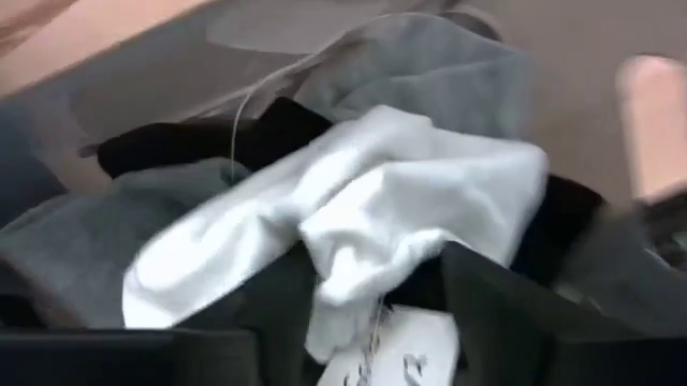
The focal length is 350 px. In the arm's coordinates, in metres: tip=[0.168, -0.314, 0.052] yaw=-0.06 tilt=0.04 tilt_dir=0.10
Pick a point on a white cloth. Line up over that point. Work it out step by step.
White cloth: pixel (408, 204)
Going straight down, the gripper lands at: (377, 256)
Error right in the image ≈ 0.008 m
Error up in the image ≈ 0.019 m
Image right, in the arm's axes = (cos(yaw), sin(yaw)) = (cos(-0.06), sin(-0.06)) = (0.998, -0.060)
Image up, in the arm's axes = (-sin(yaw), cos(yaw)) = (0.060, 0.998)
Move = error right × image right + error up × image up = 0.008 × (0.998, -0.060) + 0.019 × (0.060, 0.998) = (0.009, 0.018) m
New position = tip + move = (0.168, -0.314) + (0.009, 0.018) = (0.177, -0.296) m
Length of the move = √(0.009² + 0.018²) = 0.02012 m
Lined up already (within 0.02 m)? 0.02012 ≥ 0.02, so no
